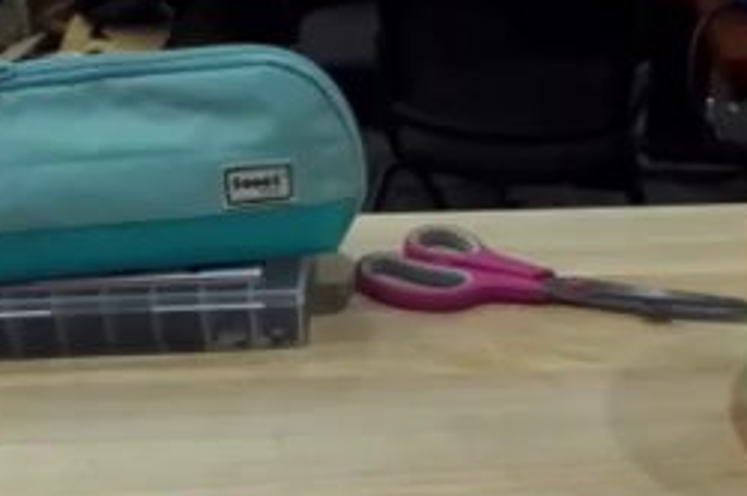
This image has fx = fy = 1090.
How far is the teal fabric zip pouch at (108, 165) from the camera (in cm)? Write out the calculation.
True span ≈ 11.3 cm
Edge pixels: (102, 54), (115, 271)
Span in pixels = √((115 - 102)² + (271 - 54)²) = 217 px
Depth = focal length · true span / span in pixels = 1090 · 11.3 / 217 = 56.8 cm
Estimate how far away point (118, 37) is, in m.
3.820
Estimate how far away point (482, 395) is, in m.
0.522
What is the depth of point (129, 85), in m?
0.561
